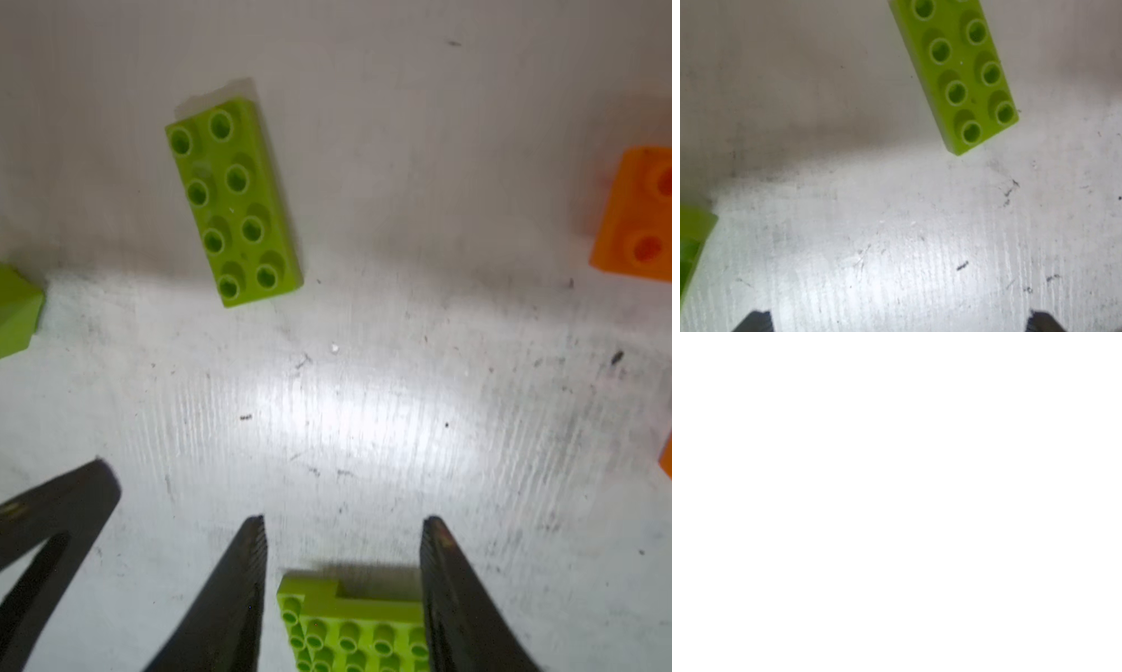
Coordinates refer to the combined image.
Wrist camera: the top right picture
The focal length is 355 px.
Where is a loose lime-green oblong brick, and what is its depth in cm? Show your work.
Location: (956, 58)
Endpoints: (914, 68), (991, 38)
Size in the image = √((991 − 914)² + (68 − 38)²) = 83 px
Actual size ≈ 3.1 cm
Depth = focal length × actual size ÷ size in the image = 355 × 3.1 ÷ 83 = 13.3 cm
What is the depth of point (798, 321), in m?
0.145
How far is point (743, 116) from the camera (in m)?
0.129
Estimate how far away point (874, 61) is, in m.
0.139
